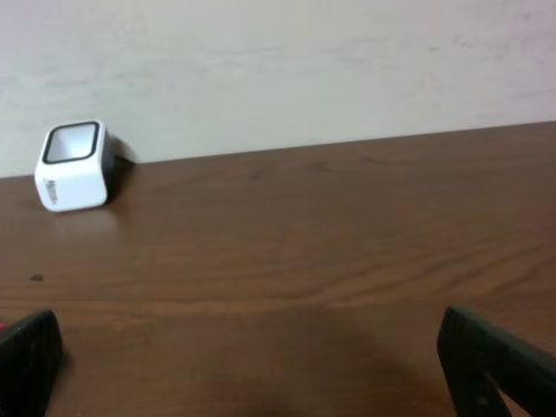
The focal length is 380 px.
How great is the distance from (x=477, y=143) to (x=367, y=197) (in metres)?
0.23

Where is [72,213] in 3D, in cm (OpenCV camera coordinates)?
(-27.7, 0.7, 48.2)

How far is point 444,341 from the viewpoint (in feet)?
0.32

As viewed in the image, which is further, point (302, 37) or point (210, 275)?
point (302, 37)

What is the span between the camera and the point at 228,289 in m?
0.35

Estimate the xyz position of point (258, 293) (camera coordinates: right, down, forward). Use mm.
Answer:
(-18, 77, 340)

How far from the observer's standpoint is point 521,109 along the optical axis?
1.980 ft

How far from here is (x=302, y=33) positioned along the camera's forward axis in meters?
0.52

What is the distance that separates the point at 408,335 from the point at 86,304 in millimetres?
282

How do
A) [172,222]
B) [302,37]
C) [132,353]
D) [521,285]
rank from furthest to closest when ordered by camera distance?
[302,37] > [172,222] > [521,285] > [132,353]

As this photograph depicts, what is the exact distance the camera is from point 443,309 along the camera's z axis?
0.31 metres

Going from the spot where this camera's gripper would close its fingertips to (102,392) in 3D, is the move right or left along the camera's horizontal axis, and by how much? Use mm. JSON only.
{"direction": "left", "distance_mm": 119}

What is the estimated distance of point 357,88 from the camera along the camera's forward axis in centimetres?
56.3

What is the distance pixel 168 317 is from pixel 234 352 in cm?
7.2

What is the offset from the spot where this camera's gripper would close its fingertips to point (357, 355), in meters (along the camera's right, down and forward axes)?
(0.066, 0.073, 0.187)

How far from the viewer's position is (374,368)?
0.27m

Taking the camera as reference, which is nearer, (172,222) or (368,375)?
(368,375)

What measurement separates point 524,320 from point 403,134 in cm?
36.9

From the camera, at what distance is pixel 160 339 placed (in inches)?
11.79

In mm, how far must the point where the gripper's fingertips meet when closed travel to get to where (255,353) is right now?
206

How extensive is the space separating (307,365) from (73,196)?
1.224ft

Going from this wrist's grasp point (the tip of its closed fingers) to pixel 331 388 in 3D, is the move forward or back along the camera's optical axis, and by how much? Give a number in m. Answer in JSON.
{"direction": "forward", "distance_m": 0.165}

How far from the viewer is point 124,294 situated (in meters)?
0.35

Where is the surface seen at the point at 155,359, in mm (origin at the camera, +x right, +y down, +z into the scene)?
(-95, 117, 284)

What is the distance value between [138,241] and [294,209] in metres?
0.19

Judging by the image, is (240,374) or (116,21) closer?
(240,374)

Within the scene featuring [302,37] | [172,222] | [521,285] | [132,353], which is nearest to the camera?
[132,353]
